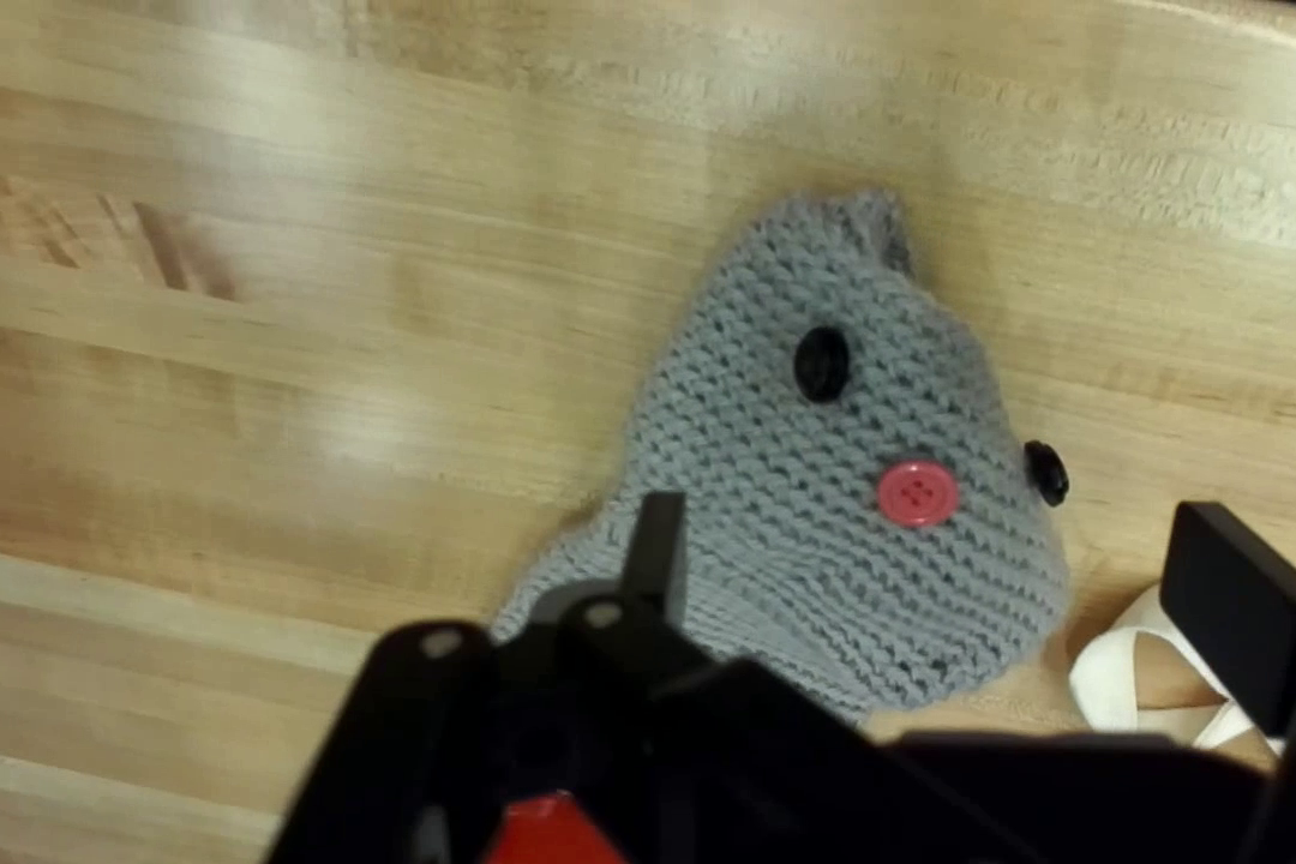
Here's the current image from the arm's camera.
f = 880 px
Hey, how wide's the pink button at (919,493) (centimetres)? 1.9 cm
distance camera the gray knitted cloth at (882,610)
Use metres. 0.241 m
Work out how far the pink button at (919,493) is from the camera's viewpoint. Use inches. 8.3 in
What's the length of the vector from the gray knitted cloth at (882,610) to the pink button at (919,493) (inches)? 1.8 in
